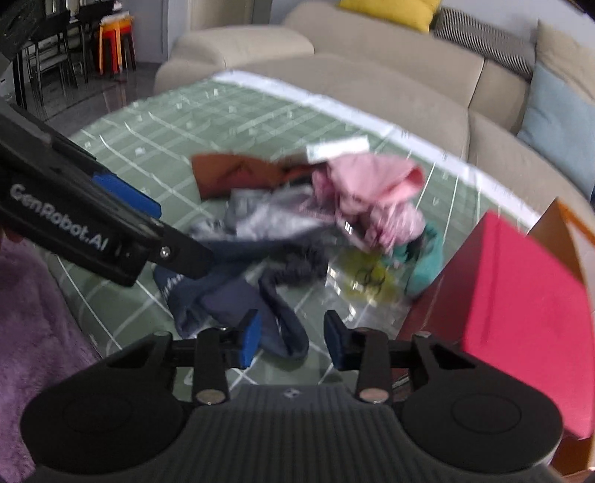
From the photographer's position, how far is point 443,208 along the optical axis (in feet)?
1.107

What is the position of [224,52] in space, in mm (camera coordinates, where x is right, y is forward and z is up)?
(-225, 710, 638)

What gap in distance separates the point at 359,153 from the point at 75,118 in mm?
2032

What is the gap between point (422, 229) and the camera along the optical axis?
0.228 metres

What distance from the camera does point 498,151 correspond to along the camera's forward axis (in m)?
0.554

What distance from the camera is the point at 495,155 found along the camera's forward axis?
1.756 feet

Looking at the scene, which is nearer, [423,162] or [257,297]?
[257,297]

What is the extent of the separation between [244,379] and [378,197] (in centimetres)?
17.3

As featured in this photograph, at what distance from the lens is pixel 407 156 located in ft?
1.370

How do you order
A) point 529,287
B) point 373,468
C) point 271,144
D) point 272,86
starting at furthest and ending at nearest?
point 272,86 > point 271,144 > point 529,287 > point 373,468

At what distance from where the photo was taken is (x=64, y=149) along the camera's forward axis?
0.111m

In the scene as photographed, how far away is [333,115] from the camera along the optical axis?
1.559ft

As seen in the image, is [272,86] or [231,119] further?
[272,86]

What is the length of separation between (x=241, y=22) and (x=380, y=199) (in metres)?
3.088

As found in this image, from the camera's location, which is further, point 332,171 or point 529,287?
point 332,171

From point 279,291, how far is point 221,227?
7.8cm

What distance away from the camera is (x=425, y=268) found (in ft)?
0.747

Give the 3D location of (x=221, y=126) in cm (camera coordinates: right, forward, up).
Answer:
(-11.3, 39.3, 19.4)

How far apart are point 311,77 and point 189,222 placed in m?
0.602

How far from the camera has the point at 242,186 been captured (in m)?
0.273

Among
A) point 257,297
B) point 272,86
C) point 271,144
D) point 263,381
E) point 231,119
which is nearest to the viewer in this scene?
point 263,381

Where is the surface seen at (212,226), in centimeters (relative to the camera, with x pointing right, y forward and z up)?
(-7.3, 24.0, 2.1)

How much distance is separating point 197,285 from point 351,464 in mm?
168
